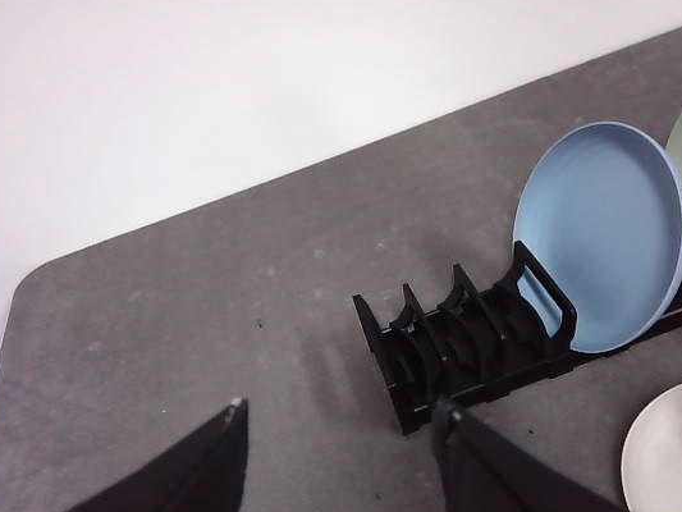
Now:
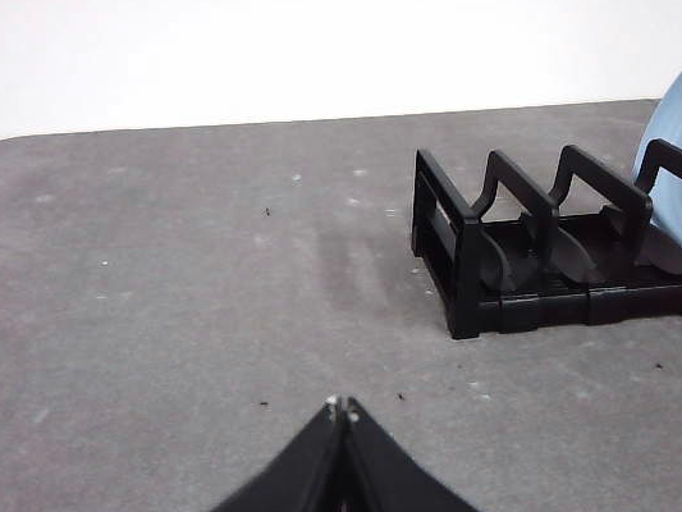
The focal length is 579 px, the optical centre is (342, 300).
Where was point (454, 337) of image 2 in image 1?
[404, 433]
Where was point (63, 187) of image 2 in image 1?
[103, 329]
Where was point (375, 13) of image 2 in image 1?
[293, 87]
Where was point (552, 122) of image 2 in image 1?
[465, 137]
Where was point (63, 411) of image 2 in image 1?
out of view
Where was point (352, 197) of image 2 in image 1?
[317, 289]
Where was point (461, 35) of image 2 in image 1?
[371, 79]
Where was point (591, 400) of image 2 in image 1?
hidden
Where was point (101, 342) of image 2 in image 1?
hidden
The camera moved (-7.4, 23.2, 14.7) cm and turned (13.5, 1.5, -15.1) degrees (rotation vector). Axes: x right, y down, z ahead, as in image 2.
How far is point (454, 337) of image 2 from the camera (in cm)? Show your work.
Match in image 1: (404, 433)
Lens distortion: small
Without the rotation = (404, 433) rotated by (-13.5, -1.5, 15.1) degrees = (335, 597)
Shift in y = 597 - 337 = 260 px
Pixels from centre = 597 - 300 = 297 px
Depth = (focal length × move down - pixels from centre × move ahead) / shift = (579 × 23.2 - 297 × 14.7) / 260 = (13432.8 - 4365.9) / 260 = 9066.9 / 260 = 34.9 cm
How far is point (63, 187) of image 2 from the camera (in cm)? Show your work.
Match in image 1: (103, 329)
Lens distortion: small
Without the rotation = (103, 329) rotated by (-13.5, -1.5, 15.1) degrees = (61, 400)
Shift in y = 400 - 187 = 213 px
Pixels from centre = 400 - 300 = 100 px
Depth = (focal length × move down - pixels from centre × move ahead) / shift = (579 × 23.2 - 100 × 14.7) / 213 = (13432.8 - 1470) / 213 = 11962.8 / 213 = 56.2 cm
